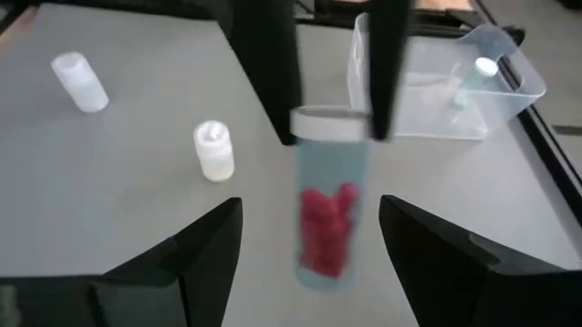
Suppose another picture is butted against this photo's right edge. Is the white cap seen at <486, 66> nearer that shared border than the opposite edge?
yes
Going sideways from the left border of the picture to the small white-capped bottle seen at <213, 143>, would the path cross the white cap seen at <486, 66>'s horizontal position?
no
